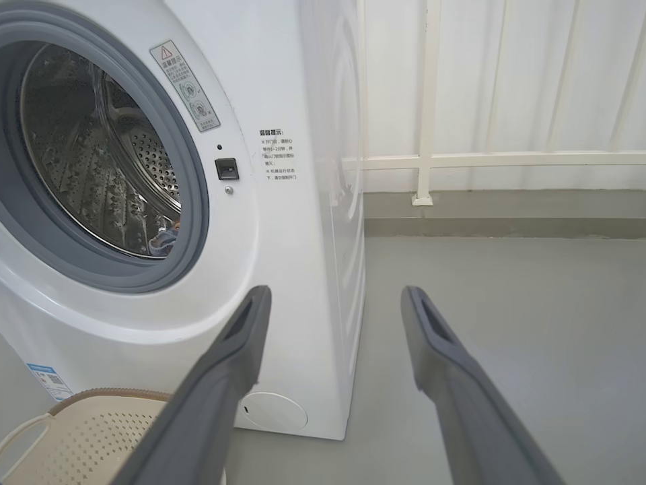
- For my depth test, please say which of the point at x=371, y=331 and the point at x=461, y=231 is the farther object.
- Probably the point at x=461, y=231.
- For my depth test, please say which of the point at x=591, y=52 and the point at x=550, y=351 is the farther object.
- Probably the point at x=591, y=52.
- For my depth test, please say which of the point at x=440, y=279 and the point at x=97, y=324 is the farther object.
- Probably the point at x=440, y=279.
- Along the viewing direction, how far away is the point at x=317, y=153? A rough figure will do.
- 306 mm from the camera.
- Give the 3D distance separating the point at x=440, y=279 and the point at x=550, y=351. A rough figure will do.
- Approximately 302 mm.
